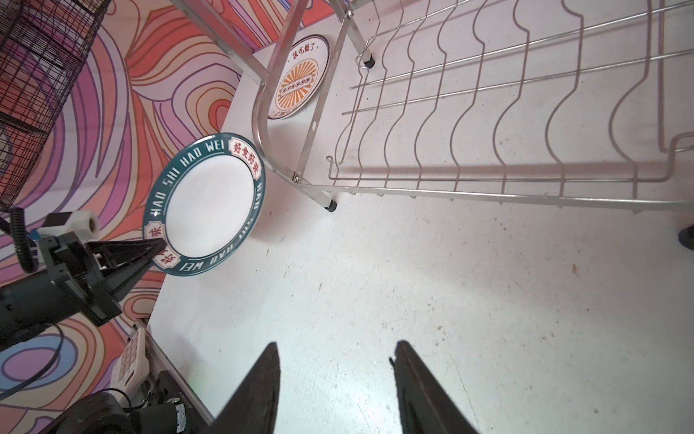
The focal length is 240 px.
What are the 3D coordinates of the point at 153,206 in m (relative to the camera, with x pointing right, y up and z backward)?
(-0.265, 0.014, -0.360)

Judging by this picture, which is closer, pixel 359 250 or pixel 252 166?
pixel 359 250

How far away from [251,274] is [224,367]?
134 mm

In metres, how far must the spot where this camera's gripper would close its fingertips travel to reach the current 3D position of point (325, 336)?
0.22

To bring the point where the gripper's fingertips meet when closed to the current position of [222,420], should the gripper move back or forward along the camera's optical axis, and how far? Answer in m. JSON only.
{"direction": "back", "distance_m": 0.033}

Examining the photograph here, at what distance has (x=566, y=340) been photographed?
0.18m

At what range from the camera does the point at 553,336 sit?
18.4cm

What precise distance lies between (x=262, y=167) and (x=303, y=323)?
0.655 ft

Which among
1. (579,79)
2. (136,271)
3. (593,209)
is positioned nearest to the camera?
(593,209)

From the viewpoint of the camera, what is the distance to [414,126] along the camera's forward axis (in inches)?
12.01

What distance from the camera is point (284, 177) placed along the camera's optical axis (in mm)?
274

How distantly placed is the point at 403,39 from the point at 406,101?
0.11 m

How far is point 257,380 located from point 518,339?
216 millimetres

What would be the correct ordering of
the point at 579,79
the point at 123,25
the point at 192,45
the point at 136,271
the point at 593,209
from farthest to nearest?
the point at 192,45 → the point at 123,25 → the point at 136,271 → the point at 579,79 → the point at 593,209

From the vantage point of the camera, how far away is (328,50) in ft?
1.46

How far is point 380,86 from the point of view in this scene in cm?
35.9

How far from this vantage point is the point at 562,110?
221 mm

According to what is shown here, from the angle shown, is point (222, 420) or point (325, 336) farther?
point (325, 336)

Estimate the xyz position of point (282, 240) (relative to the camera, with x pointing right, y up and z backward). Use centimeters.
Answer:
(-7.9, -3.6, -38.4)

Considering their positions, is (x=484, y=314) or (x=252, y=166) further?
(x=252, y=166)

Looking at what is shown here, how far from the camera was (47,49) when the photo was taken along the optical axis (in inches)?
17.09

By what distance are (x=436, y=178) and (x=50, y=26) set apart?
0.70 metres

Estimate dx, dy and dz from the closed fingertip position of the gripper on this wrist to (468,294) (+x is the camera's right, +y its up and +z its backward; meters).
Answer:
(0.126, -0.017, -0.129)

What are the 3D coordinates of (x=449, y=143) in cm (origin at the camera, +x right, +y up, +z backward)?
(12.8, 7.5, -26.6)

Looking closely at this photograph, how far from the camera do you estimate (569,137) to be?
213mm

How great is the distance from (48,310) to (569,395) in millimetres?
472

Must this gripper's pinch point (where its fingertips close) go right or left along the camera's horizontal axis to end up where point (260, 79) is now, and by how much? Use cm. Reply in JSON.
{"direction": "left", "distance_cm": 7.0}
